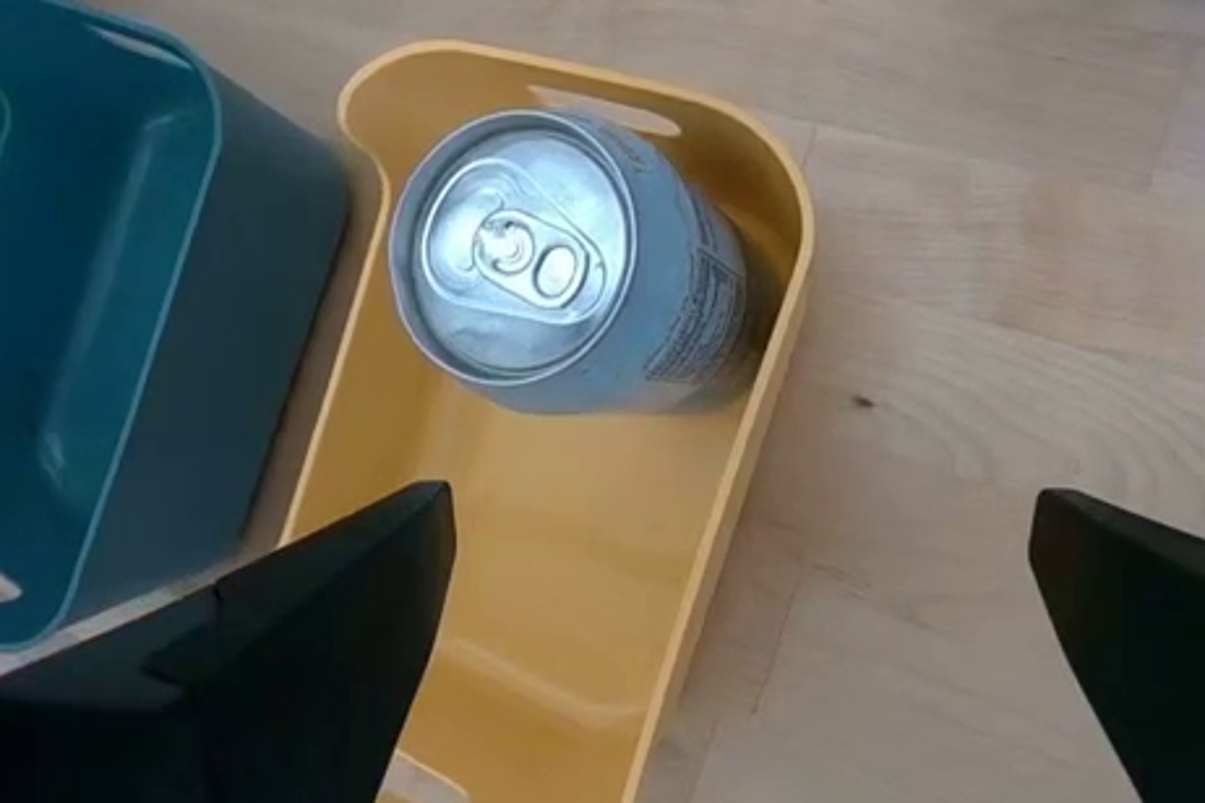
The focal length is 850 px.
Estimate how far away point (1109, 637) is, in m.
0.09
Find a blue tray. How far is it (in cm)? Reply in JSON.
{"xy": [50, 488], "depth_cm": 35.4}
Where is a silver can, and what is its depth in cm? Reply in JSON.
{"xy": [567, 259], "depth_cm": 16.2}
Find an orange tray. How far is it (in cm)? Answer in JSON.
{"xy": [595, 494], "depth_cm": 28.7}
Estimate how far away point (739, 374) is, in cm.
23.5
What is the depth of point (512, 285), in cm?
16.4
